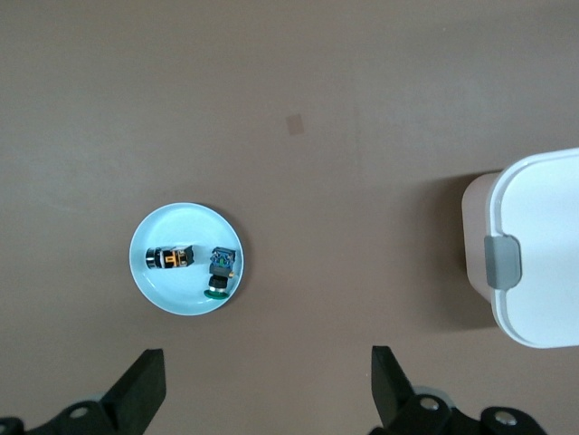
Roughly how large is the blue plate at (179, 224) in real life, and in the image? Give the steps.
Real size ≈ 18.5 cm
Edge pixels: (129, 259), (242, 259)
Apparent size = 242 - 129 = 113 px
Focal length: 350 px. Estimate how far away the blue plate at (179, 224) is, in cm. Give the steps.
Distance = focal length * real size / apparent size = 350 * 18.5 / 113 = 57.3 cm
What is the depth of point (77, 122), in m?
0.557
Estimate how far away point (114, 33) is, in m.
0.537
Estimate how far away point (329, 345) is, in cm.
59.4
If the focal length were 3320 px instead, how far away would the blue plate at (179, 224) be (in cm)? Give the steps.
Distance = focal length * real size / apparent size = 3320 * 18.5 / 113 = 543.5 cm
